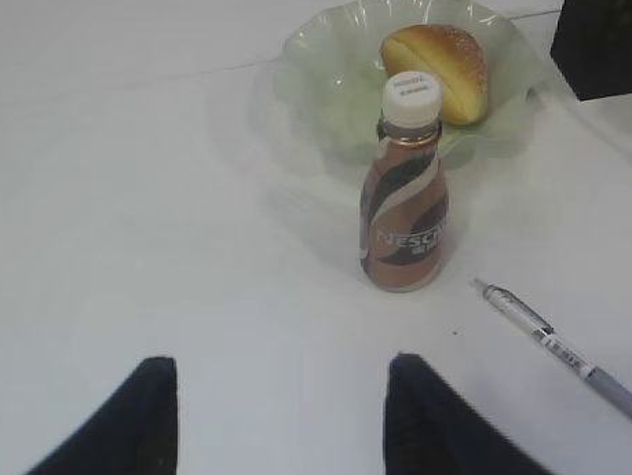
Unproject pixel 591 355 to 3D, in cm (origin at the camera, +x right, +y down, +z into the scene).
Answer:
(17.4, 7.5, 44.9)

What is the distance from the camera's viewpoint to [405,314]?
47.3cm

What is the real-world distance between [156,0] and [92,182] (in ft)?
0.92

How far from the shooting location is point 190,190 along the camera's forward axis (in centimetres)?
55.9

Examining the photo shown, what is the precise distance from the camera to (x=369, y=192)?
427 millimetres

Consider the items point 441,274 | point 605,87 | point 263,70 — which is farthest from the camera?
point 263,70

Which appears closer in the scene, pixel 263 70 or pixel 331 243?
pixel 331 243

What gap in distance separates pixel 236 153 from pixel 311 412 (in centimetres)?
24.7

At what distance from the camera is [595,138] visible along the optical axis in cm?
57.0

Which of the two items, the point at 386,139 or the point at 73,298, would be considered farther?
the point at 73,298

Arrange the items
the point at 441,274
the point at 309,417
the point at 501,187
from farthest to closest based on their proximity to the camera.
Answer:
the point at 501,187 > the point at 441,274 > the point at 309,417

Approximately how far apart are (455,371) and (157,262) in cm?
23.1

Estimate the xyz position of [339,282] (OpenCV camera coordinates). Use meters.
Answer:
(0.017, 0.033, 0.493)

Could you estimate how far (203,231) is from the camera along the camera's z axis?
530 millimetres

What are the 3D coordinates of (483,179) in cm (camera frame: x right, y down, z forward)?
(13.3, -4.6, 54.9)

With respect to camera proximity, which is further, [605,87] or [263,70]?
[263,70]

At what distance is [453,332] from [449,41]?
0.25 metres

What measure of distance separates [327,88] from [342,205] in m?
0.13

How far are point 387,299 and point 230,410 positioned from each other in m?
0.13

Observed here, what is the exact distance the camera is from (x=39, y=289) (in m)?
0.50

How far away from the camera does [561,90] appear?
0.61 meters

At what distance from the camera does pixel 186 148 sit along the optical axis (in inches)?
23.32

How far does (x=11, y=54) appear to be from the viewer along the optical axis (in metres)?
0.70
